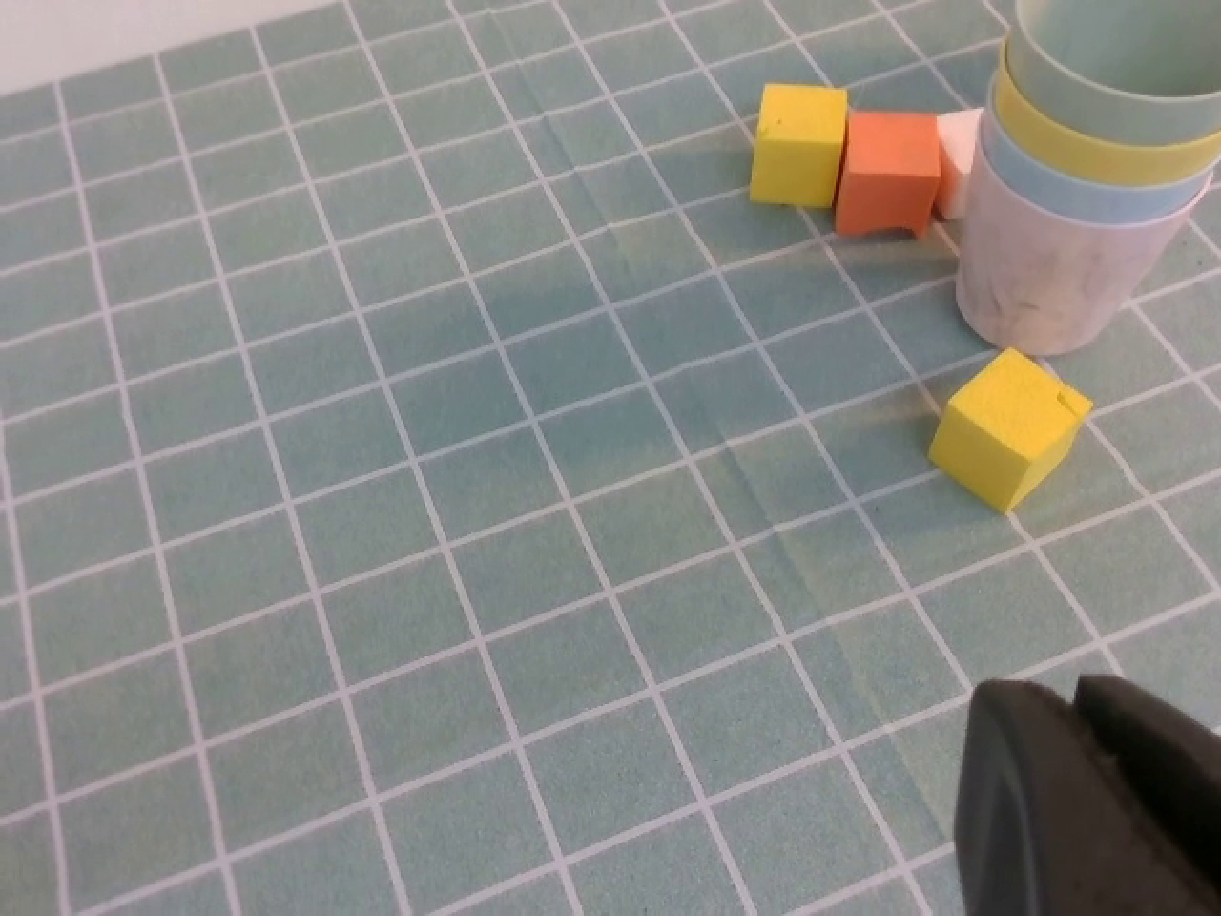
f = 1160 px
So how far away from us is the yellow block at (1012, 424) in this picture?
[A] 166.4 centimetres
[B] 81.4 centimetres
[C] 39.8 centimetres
[C] 39.8 centimetres
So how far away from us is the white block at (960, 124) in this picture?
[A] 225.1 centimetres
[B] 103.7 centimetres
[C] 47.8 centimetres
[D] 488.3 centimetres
[C] 47.8 centimetres
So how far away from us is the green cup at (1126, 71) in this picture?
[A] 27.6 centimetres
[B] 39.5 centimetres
[B] 39.5 centimetres
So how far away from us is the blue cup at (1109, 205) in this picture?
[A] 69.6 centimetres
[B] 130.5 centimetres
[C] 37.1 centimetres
[C] 37.1 centimetres
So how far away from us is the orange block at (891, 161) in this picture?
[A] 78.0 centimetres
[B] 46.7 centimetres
[B] 46.7 centimetres
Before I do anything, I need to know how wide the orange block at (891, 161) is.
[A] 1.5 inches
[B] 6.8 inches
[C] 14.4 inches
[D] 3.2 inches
[A] 1.5 inches
